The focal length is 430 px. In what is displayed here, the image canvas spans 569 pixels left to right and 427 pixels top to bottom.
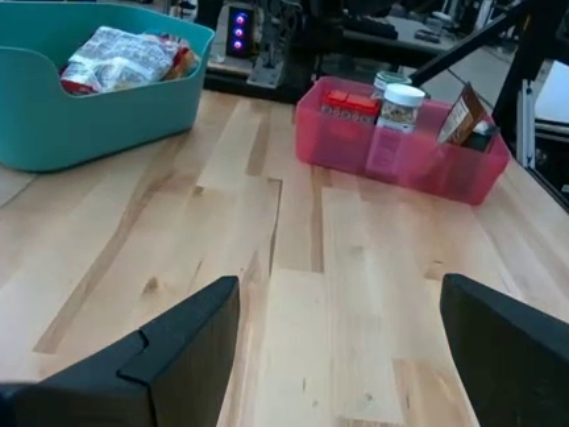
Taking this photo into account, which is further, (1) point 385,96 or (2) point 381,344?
(1) point 385,96

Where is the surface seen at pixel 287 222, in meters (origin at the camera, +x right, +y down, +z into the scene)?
(0.004, 0.008, 0.409)

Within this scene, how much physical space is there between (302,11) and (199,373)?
650mm

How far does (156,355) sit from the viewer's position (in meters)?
0.07

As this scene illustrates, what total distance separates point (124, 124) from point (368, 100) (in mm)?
276

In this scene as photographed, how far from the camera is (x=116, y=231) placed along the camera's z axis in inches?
14.07

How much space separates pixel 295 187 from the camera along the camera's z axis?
0.47 m

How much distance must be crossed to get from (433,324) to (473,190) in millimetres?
236

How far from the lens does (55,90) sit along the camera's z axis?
0.37 m

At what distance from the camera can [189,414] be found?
0.240 ft

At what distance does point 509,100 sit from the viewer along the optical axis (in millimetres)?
702

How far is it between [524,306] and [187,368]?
6.6 cm

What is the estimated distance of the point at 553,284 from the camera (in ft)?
1.26

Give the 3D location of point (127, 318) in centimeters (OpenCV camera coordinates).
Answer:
(-10.3, 6.8, 28.2)

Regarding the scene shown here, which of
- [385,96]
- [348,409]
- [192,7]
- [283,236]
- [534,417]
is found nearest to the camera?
[534,417]

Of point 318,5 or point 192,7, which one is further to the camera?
point 192,7

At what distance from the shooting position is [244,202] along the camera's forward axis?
42.7 cm

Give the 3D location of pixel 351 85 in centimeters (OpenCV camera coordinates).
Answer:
(10.0, -19.3, 63.8)

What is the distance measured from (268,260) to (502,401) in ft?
0.93

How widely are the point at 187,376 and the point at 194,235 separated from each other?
11.95 inches

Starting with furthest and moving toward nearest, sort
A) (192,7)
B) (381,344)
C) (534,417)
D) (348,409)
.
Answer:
(192,7) > (381,344) > (348,409) > (534,417)

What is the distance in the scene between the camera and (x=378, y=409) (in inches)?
9.78

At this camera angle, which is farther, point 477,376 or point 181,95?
point 181,95
